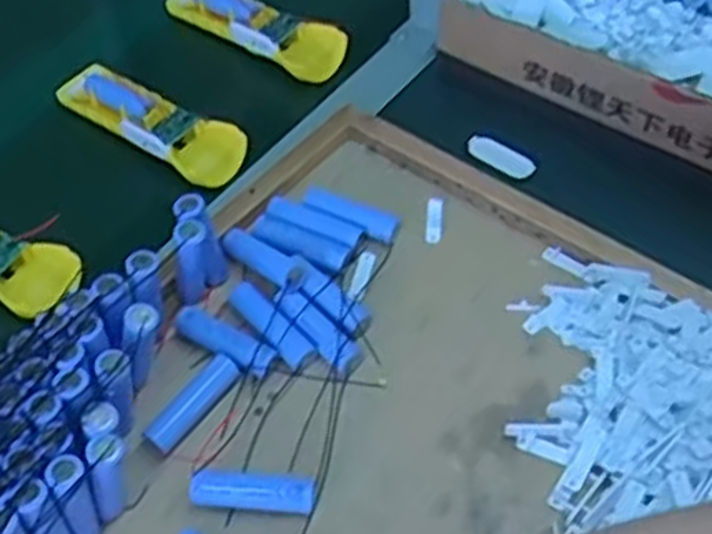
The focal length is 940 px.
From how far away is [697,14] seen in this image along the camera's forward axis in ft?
2.107

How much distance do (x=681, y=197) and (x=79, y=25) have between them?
2.228 feet

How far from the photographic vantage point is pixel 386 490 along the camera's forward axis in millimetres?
504

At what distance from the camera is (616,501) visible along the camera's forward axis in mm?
490

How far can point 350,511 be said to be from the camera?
0.497 m

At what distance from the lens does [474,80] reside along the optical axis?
2.239ft

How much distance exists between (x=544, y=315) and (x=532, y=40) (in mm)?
189

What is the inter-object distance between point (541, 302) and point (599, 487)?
0.122 metres

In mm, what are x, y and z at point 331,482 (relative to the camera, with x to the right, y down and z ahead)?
(-13, 115, 501)

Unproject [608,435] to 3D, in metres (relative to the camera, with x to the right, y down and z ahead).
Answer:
(0.135, 0.090, 0.510)

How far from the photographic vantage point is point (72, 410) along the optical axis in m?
0.466

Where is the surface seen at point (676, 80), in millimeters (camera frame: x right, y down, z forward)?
(205, -120, 609)

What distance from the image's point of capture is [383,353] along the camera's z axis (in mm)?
559

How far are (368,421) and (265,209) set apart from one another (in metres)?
0.159

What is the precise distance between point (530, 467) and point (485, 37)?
0.303 meters

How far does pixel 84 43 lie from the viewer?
3.369 feet

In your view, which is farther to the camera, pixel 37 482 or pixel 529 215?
pixel 529 215

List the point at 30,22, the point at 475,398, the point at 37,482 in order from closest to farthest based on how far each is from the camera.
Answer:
1. the point at 37,482
2. the point at 475,398
3. the point at 30,22

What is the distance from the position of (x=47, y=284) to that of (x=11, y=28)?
500mm

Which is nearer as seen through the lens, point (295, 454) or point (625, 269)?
point (295, 454)

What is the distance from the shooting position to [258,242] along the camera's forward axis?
58.3cm

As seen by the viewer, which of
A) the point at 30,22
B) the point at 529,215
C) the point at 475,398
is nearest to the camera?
the point at 475,398

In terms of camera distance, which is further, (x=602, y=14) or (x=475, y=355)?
(x=602, y=14)
